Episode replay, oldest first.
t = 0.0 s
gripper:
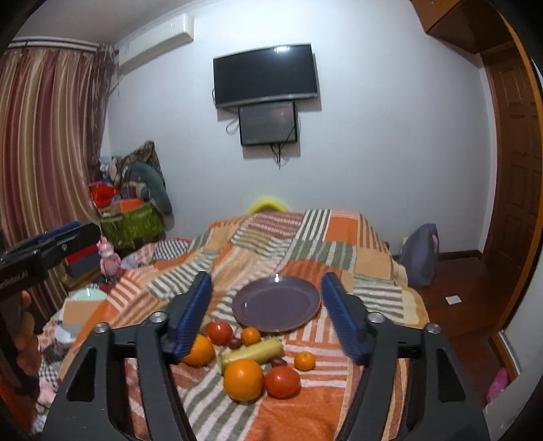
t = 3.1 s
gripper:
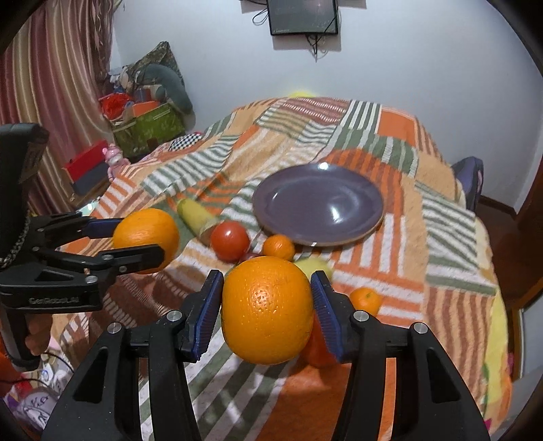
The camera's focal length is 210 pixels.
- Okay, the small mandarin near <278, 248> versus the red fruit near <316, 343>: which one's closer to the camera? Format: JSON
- {"answer": "red fruit"}
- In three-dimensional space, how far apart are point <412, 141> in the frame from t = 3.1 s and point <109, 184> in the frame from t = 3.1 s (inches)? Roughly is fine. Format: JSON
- {"answer_in": 50}
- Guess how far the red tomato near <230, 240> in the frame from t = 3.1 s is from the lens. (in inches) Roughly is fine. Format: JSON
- {"answer_in": 9}
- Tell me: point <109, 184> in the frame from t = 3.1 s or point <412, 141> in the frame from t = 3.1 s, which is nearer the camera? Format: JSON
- {"answer": "point <412, 141> in the frame from t = 3.1 s"}
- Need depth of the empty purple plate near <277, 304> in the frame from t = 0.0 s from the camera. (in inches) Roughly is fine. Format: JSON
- {"answer_in": 17}
